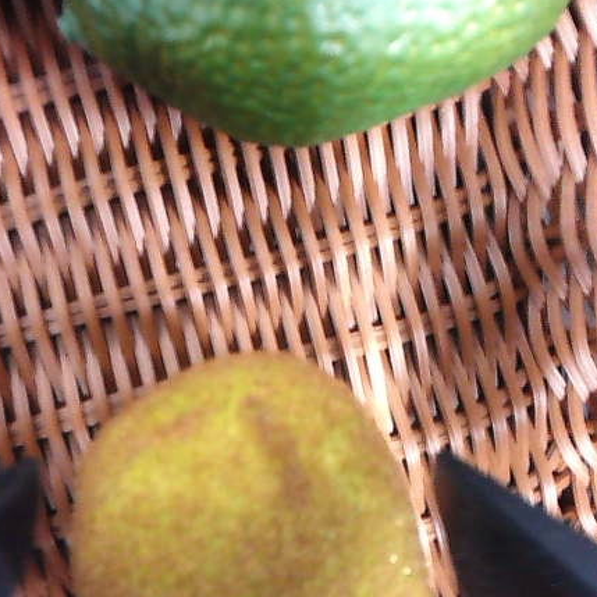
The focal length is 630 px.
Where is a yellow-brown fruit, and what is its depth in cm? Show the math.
Position in the image: (251, 515)
Opposite edges: (75, 502), (409, 502)
Apparent size = 409 - 75 = 334 px
Physical size ≈ 5.2 cm
Depth = focal length · physical size / apparent size = 630 · 5.2 / 334 = 9.8 cm
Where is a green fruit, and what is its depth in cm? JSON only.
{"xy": [319, 48], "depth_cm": 8.8}
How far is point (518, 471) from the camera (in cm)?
14.4
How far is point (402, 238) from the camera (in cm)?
13.7
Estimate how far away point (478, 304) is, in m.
0.14
